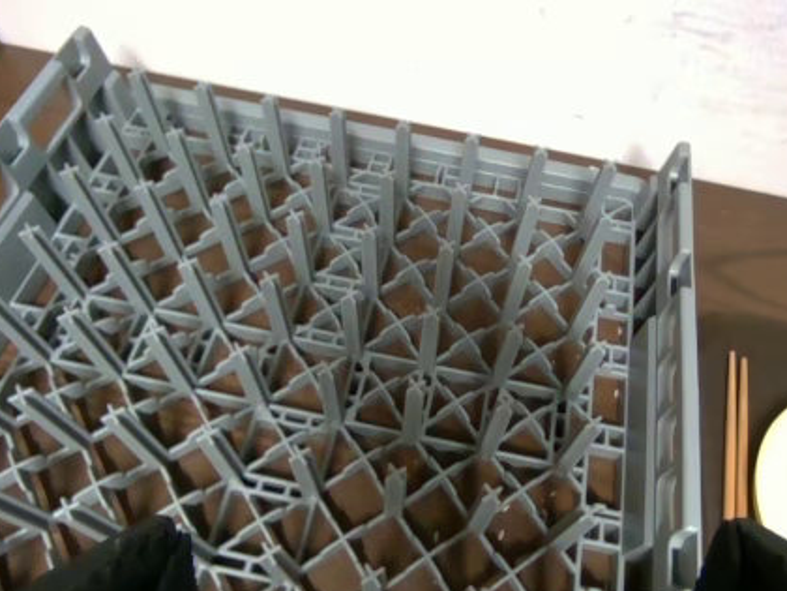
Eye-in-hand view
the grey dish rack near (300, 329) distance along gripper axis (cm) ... 34.1
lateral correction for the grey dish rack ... left
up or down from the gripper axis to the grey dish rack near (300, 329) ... down
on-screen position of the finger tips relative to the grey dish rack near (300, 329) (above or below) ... below
